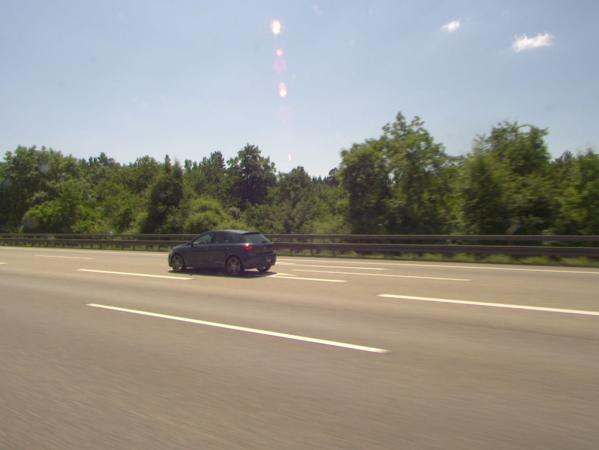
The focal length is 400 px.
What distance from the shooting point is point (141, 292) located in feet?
31.0

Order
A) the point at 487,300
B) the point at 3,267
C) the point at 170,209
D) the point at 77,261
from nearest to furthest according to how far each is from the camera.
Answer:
the point at 487,300 → the point at 3,267 → the point at 77,261 → the point at 170,209

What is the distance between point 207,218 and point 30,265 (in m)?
16.4

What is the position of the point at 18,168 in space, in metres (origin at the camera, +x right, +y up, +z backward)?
(-37.72, 7.26, -53.36)

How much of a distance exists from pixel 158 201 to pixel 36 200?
25.7 meters

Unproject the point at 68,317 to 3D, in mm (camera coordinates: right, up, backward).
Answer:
(-3992, -1525, -6877)

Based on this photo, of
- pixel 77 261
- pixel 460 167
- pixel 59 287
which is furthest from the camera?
pixel 460 167

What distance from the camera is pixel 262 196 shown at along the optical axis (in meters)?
79.3

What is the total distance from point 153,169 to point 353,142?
172ft

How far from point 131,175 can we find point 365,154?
5763 cm

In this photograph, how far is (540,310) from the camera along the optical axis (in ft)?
24.2

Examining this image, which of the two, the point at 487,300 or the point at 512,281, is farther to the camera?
the point at 512,281

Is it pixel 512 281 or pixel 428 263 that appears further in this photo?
pixel 428 263

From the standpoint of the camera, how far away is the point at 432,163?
1074 inches

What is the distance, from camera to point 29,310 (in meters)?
7.40

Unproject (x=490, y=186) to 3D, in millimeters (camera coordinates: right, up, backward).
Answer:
(10997, 2114, -23285)

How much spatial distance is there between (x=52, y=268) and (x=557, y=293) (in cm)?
1646

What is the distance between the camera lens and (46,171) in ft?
174

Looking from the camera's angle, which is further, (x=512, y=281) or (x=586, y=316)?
(x=512, y=281)

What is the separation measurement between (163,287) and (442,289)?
7023 millimetres

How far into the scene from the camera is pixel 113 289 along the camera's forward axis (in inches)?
388

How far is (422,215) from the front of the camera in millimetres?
22679

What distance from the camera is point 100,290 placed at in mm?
9738
